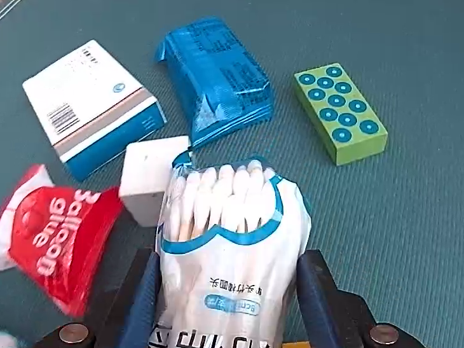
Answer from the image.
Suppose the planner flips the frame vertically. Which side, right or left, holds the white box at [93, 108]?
left
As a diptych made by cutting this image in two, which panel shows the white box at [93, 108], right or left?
left
